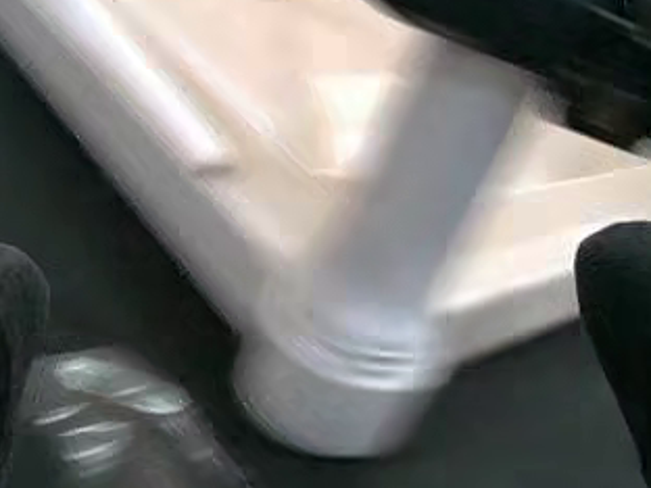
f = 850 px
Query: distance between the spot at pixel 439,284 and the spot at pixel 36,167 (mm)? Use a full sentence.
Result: In the real scene, the spot at pixel 439,284 and the spot at pixel 36,167 are separated by 157mm, point to point.
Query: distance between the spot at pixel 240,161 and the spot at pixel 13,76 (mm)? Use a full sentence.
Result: In the real scene, the spot at pixel 240,161 and the spot at pixel 13,76 are separated by 123mm, point to point.
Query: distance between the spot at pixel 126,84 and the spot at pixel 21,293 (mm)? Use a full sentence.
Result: In the real scene, the spot at pixel 126,84 and the spot at pixel 21,293 are separated by 209mm, point to point.
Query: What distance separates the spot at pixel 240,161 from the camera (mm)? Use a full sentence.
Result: The photo places the spot at pixel 240,161 at a depth of 289mm.
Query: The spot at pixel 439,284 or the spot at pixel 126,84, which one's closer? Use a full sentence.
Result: Between the spot at pixel 126,84 and the spot at pixel 439,284, the lens is nearest to the spot at pixel 439,284.
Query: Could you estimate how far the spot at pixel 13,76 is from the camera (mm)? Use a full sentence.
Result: Seen from the camera, the spot at pixel 13,76 lies at a depth of 342mm.
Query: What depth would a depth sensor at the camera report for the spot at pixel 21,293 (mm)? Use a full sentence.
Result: The distance from the camera to the spot at pixel 21,293 is 92mm.
